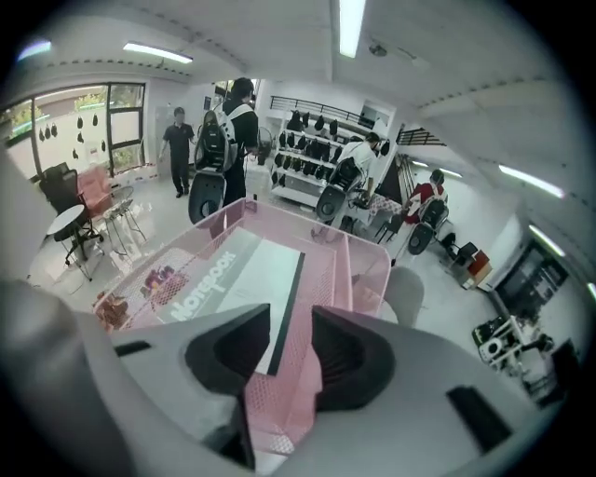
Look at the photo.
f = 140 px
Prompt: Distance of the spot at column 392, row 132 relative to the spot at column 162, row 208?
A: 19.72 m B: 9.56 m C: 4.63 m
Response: C

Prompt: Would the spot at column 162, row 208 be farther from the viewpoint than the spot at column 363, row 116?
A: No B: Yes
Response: A

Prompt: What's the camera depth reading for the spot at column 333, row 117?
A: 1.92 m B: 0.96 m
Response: A

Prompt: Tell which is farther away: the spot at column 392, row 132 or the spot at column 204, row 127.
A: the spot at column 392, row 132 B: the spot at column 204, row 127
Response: A

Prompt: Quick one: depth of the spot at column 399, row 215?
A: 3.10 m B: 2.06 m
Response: B

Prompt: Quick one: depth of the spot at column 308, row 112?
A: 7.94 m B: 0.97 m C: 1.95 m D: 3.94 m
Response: C

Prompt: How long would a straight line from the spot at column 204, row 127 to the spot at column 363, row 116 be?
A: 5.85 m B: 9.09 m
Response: B

